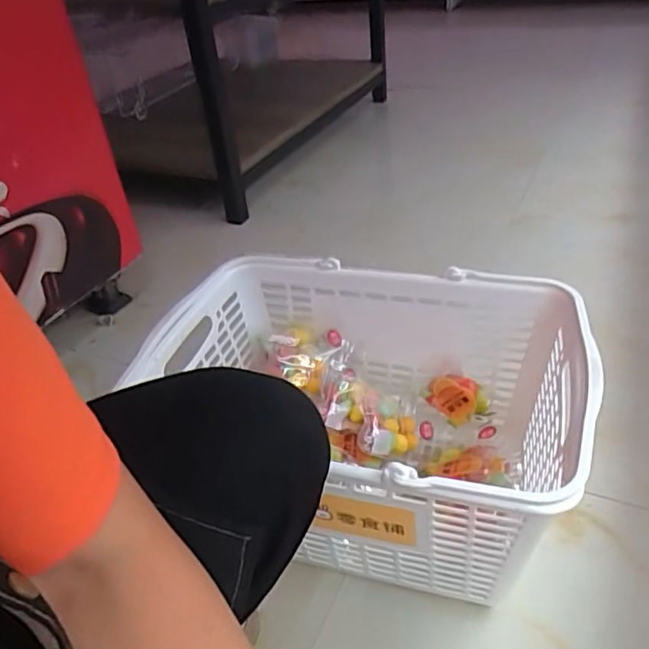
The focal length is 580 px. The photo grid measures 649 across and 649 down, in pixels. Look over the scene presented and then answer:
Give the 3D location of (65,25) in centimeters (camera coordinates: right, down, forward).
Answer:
(-38.0, -43.9, 85.5)

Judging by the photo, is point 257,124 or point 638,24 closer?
point 257,124

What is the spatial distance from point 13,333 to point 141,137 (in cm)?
157.4

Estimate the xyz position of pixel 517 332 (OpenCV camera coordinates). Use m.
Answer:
(0.222, 0.009, 0.663)

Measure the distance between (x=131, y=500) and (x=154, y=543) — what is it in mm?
24

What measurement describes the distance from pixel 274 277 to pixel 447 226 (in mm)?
575

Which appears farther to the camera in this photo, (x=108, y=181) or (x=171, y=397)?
(x=108, y=181)

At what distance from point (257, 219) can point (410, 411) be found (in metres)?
0.74

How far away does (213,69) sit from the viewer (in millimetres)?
1190

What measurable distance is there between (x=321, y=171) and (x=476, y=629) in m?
1.15

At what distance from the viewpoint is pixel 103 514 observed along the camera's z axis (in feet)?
0.92

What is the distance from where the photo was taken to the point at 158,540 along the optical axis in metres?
0.30

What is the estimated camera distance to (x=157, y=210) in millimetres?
1408

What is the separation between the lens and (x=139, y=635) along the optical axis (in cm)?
27.2

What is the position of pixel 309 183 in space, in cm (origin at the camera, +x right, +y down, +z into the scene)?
(-3.6, -34.2, 140.5)

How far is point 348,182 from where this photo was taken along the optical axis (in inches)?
53.97

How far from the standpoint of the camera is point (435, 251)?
48.20 inches

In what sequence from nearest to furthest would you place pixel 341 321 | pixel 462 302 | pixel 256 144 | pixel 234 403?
pixel 234 403
pixel 462 302
pixel 341 321
pixel 256 144

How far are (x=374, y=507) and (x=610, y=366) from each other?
499mm

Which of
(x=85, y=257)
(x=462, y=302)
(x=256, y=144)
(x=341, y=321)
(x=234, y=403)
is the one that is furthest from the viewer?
(x=256, y=144)

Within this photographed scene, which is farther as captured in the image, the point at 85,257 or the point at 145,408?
the point at 85,257

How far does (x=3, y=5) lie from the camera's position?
79.4 cm

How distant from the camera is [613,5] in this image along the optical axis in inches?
93.02
